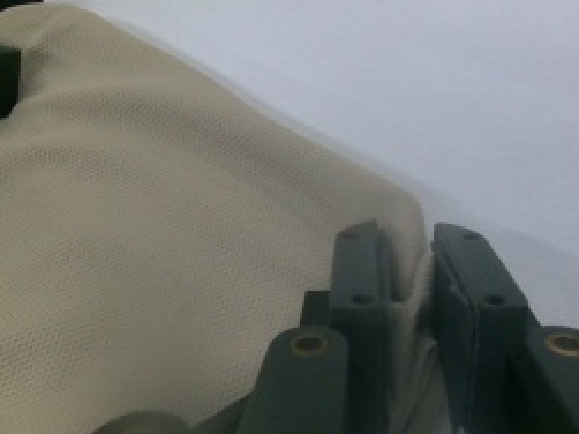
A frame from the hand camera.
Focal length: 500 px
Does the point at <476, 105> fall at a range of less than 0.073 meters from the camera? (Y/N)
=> N.
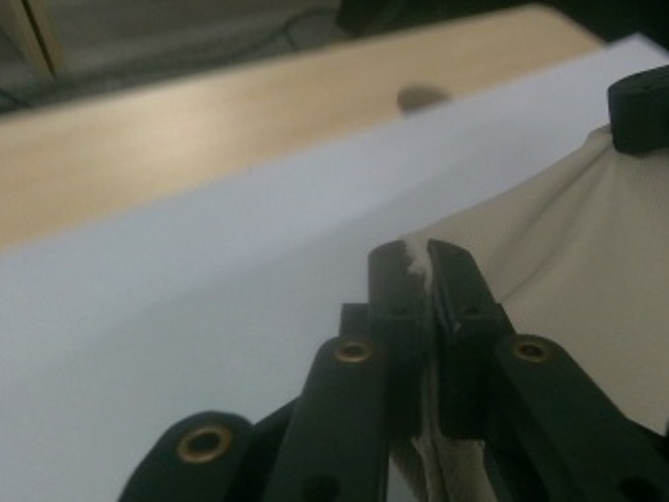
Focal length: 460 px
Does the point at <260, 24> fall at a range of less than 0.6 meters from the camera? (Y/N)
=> N.
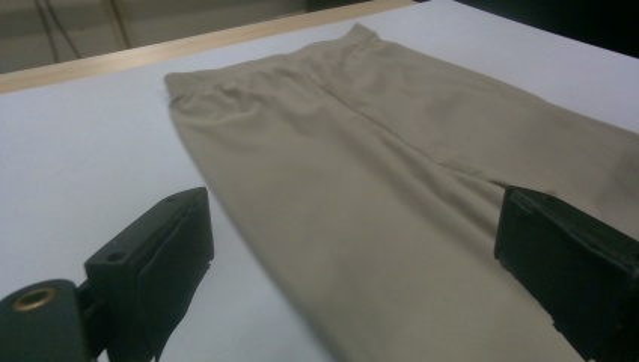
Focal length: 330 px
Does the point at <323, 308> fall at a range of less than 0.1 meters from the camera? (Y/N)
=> N.
